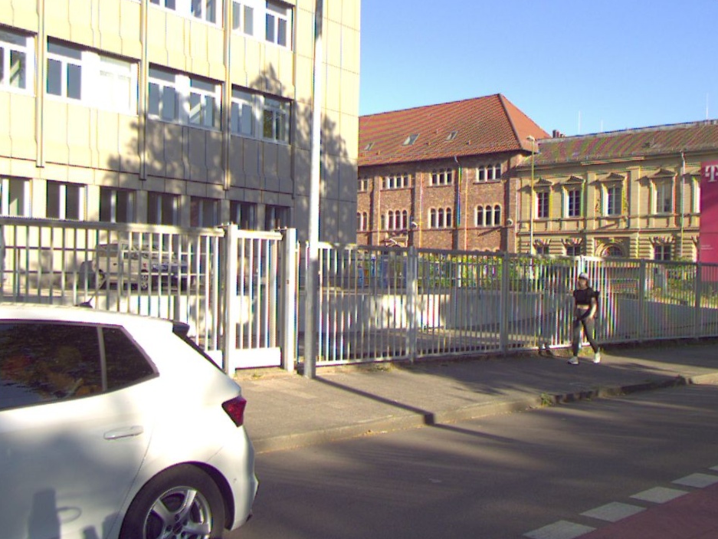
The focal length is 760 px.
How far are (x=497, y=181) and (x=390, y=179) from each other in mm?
10792

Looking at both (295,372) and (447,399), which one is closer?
(447,399)

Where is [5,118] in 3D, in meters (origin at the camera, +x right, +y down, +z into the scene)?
(-12.89, -5.32, 26.67)

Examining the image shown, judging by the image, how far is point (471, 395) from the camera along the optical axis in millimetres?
10021

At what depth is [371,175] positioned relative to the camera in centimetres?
7127

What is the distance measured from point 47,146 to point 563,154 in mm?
42917

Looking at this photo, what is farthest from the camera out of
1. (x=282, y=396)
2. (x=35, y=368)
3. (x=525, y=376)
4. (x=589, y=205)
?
(x=589, y=205)

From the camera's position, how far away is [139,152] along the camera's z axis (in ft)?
102

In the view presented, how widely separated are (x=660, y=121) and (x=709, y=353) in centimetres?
4773

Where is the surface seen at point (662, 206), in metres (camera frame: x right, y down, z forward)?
(20.97, -4.20, 55.71)

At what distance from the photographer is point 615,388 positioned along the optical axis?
38.6 feet

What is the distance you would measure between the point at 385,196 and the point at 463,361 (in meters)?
57.5

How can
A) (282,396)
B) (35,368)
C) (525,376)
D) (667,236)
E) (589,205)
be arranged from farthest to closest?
(589,205)
(667,236)
(525,376)
(282,396)
(35,368)

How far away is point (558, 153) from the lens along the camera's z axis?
60697 mm

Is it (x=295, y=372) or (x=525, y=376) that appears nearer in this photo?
(x=295, y=372)

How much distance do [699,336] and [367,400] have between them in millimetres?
13032

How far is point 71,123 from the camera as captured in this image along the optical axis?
28.8m

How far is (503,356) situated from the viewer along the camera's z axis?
556 inches

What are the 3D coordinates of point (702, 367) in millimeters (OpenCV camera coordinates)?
(6139, 1704, 14431)

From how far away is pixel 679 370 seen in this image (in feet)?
44.6

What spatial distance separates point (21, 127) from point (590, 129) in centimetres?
4805

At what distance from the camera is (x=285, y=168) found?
125 feet
